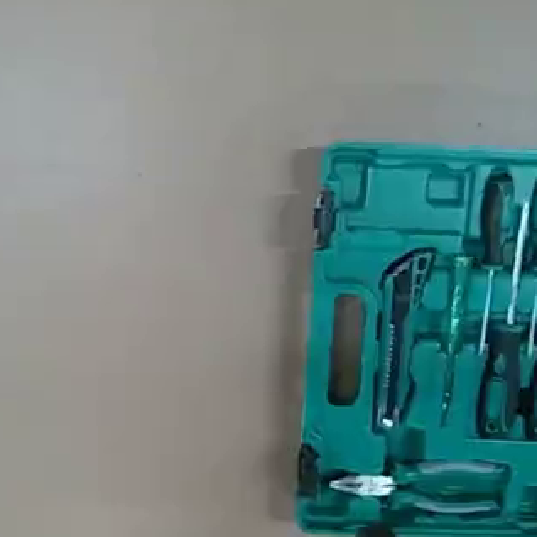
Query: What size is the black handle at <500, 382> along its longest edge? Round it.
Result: approx. 4 inches
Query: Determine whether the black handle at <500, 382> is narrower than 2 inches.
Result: yes
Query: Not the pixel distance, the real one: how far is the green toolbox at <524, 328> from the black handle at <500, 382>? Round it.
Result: approx. 2 inches
